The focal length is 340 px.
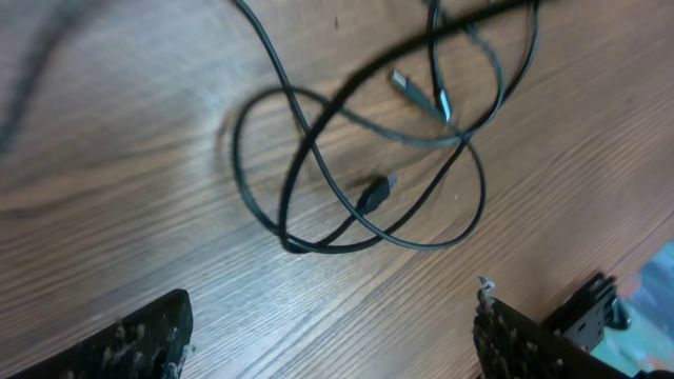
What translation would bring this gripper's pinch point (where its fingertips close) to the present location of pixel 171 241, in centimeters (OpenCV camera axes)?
(-10.4, -0.1, 11.8)

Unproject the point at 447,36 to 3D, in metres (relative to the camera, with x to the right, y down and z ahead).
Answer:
(0.088, -0.124, 0.276)

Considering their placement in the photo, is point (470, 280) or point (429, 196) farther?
point (470, 280)

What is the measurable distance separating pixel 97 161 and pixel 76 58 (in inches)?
2.14

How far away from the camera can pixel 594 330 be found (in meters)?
0.434

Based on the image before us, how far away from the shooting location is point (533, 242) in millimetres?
383

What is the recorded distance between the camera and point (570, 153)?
1.253 feet

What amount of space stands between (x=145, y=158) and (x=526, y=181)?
34.6 centimetres

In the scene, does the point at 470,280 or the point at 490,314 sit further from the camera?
the point at 470,280

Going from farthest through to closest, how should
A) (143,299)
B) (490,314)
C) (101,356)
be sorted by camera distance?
(143,299) > (490,314) > (101,356)

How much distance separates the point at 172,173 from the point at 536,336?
20.1 centimetres

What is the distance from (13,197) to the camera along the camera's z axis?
0.176m

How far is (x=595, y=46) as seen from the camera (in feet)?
1.197

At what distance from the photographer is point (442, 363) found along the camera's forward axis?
1.161 feet

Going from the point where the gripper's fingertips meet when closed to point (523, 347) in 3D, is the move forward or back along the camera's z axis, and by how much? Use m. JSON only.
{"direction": "back", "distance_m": 0.023}

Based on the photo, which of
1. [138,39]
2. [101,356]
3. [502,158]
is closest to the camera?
[101,356]

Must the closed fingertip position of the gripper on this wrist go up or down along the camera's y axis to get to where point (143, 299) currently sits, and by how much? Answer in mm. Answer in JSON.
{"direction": "down", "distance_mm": 35}

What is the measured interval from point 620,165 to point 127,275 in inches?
21.55

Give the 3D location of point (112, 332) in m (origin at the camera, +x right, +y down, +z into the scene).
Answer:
(-0.045, 0.028, 0.067)

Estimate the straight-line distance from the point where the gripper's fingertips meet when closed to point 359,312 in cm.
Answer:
20.9

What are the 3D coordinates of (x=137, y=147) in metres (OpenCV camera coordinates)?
(-0.116, -0.024, 0.196)

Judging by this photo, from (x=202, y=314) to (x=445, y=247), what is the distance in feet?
0.707

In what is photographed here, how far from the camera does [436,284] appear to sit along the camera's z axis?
1.071 ft

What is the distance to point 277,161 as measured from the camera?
0.234 meters

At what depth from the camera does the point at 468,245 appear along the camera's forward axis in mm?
336

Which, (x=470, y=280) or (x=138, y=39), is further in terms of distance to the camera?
(x=470, y=280)

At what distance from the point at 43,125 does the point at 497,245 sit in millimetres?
378
